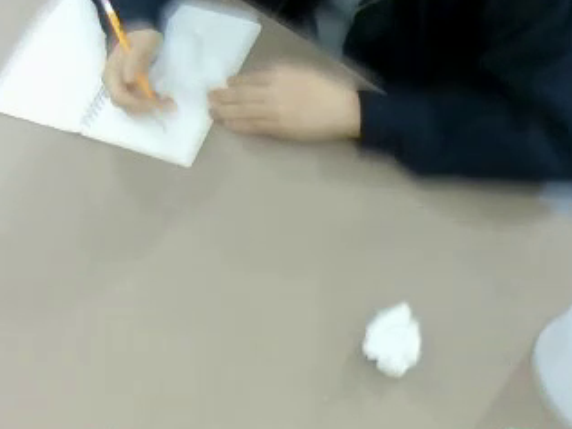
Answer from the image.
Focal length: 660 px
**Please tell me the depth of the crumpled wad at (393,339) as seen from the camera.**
60.1 cm

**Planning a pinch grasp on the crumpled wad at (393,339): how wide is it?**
5.5 cm

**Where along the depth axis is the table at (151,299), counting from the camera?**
62.8 cm

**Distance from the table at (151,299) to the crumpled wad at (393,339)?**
24.1 cm

